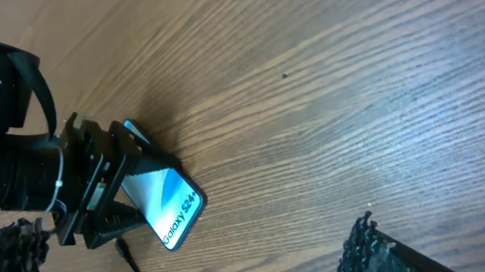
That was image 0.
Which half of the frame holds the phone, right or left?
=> left
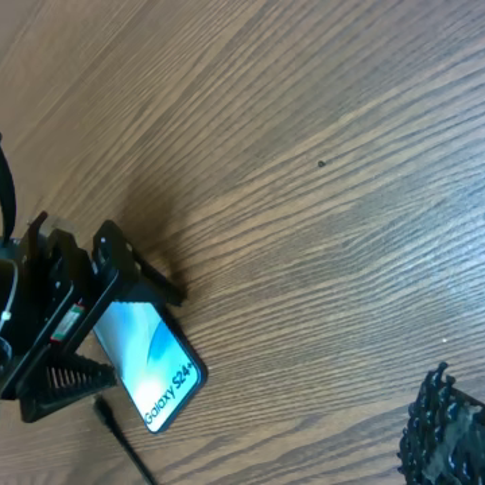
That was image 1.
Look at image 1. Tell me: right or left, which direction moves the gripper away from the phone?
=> right
